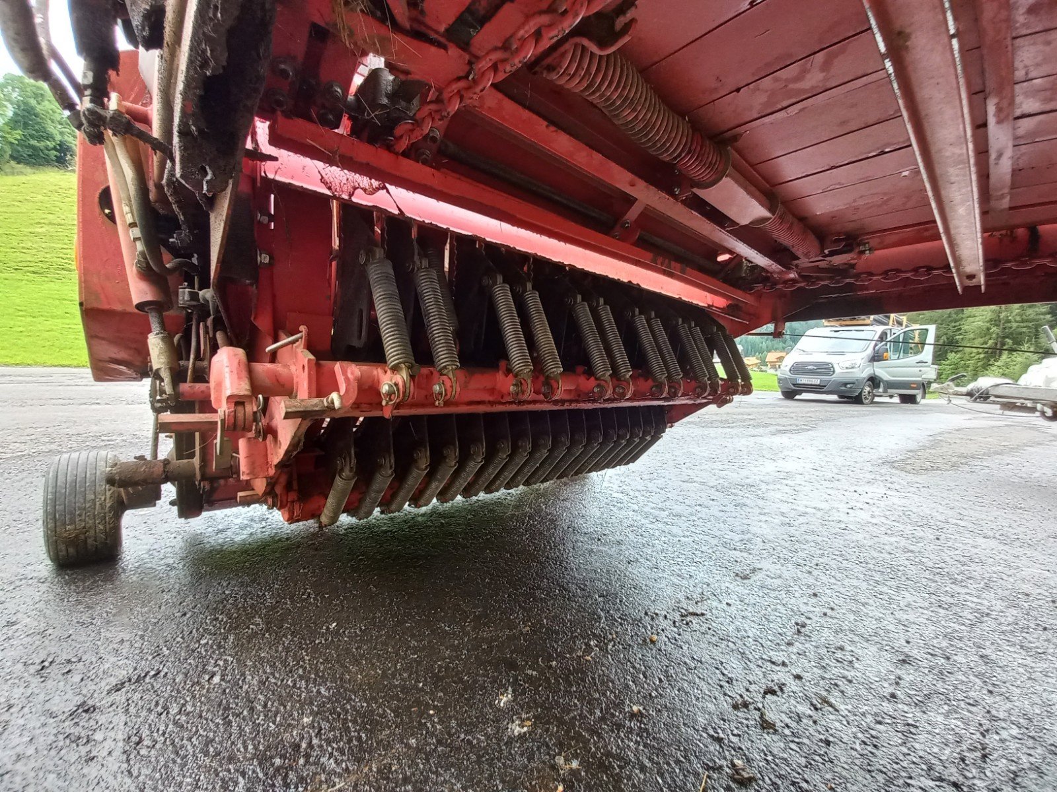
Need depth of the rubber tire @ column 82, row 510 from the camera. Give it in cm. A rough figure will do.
Roughly 191 cm.
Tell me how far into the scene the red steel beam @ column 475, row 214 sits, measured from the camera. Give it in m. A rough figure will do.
Maybe 1.52 m.
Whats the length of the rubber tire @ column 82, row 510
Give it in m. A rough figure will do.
Maybe 0.42 m.
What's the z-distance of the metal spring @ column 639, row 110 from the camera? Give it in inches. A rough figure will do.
48 in from the camera.
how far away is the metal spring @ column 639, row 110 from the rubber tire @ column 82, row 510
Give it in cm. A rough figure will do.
Best guess: 230 cm.
